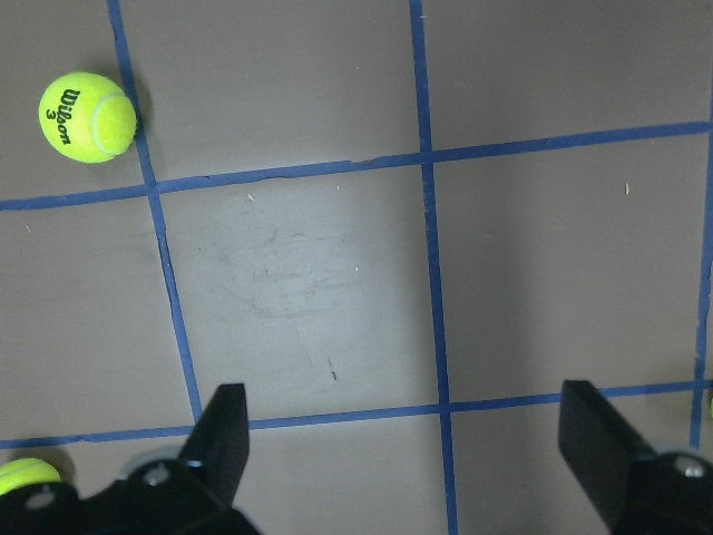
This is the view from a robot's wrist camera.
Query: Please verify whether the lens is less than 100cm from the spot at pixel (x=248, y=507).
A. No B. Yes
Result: B. Yes
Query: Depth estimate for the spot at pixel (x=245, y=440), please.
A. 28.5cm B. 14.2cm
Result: B. 14.2cm
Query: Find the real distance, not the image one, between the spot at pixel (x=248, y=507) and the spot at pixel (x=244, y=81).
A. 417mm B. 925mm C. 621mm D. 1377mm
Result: A. 417mm
